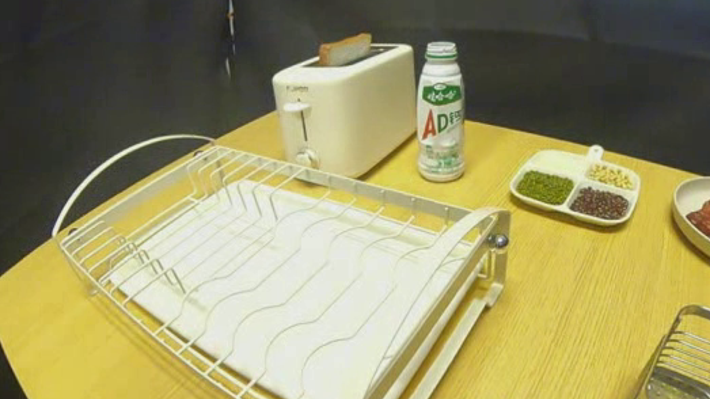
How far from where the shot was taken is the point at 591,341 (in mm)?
300

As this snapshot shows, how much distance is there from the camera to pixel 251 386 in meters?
0.301

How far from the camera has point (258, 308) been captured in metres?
0.374

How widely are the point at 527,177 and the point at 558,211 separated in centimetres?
8.6

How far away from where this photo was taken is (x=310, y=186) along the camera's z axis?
0.579 metres

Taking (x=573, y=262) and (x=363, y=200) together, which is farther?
(x=363, y=200)

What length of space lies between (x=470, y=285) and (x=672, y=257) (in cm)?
22.6

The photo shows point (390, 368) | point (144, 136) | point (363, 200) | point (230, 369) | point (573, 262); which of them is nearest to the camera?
point (390, 368)

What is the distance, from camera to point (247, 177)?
0.602 metres

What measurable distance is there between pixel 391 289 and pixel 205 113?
2.722ft

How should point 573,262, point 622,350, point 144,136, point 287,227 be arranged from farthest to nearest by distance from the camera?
point 144,136 > point 287,227 > point 573,262 > point 622,350

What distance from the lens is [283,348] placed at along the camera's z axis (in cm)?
33.2

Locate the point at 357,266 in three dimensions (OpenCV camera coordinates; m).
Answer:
(0.001, 0.070, 0.405)

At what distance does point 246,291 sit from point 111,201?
41.5 cm

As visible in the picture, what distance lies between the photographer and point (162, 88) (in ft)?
2.982

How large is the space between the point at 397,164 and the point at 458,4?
37.2cm

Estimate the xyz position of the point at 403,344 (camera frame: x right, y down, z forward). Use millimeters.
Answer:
(24, 92, 236)

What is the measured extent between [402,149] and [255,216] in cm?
25.7

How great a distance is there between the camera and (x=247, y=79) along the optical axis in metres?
1.015

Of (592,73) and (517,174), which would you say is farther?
(592,73)

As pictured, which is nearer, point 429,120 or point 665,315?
point 665,315

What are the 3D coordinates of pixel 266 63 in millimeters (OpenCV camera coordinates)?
(-218, -353, 966)

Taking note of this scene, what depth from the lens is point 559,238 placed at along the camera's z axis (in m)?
0.428
